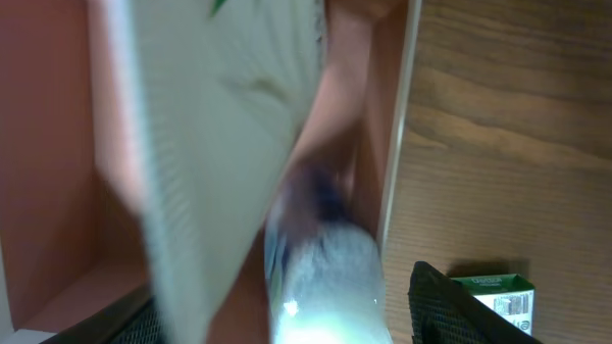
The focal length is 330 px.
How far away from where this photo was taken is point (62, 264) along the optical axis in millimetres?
212

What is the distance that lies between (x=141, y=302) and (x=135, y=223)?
0.643 ft

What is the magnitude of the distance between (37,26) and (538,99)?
309mm

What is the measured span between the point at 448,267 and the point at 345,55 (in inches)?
6.99

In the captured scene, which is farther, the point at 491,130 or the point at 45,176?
the point at 491,130

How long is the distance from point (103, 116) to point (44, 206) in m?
0.069

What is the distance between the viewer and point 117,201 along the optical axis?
0.792 ft

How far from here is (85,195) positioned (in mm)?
230

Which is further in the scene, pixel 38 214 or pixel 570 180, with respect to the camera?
pixel 570 180

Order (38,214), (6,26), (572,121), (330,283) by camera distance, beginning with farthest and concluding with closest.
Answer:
(572,121)
(38,214)
(6,26)
(330,283)

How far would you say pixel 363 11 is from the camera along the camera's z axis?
21.2 centimetres

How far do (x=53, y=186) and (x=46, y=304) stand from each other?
0.235ft

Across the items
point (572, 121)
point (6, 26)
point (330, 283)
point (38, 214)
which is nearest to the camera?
point (330, 283)

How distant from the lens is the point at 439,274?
0.084 metres

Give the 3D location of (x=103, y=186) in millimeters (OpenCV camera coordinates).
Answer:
(-148, 10, 238)

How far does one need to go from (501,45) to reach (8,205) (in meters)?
0.307

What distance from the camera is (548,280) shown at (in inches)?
10.28

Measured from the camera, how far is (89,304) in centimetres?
20.4

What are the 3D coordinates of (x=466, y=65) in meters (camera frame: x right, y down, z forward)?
(0.108, -0.071, 0.222)

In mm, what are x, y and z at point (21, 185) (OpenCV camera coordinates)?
(-154, 7, 175)

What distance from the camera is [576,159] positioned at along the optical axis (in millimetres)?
238

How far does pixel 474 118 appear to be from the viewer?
0.756 ft

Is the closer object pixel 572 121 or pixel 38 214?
pixel 38 214
